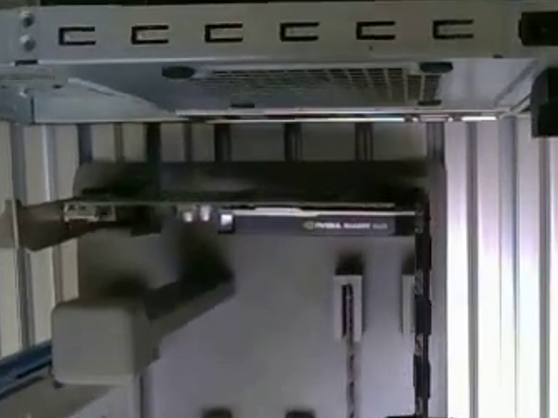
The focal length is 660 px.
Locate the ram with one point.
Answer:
(420,310)

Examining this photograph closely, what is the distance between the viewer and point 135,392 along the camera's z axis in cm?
37.0

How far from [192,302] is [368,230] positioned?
0.09 m

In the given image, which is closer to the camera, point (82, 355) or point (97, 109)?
point (82, 355)

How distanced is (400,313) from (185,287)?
113 mm

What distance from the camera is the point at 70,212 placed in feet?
1.00

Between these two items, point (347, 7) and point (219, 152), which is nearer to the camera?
point (347, 7)

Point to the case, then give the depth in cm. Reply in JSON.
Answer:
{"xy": [293, 37], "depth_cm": 19.2}

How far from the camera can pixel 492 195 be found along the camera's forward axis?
34.4 centimetres

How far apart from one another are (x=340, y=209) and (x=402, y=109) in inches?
2.29

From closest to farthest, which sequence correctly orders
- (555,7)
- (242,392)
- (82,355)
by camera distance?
(555,7) < (82,355) < (242,392)

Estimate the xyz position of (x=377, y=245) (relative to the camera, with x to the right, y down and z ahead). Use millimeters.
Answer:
(53, 20, 352)

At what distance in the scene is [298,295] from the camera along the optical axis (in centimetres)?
36.2

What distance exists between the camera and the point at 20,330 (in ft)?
1.32

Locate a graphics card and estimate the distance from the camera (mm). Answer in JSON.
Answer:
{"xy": [242, 220], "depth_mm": 294}

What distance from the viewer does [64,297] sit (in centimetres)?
39.6

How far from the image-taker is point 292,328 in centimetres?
36.3

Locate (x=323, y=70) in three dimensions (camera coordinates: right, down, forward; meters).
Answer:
(0.015, -0.044, 0.212)

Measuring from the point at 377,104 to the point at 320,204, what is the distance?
0.163 ft

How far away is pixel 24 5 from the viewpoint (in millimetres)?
224
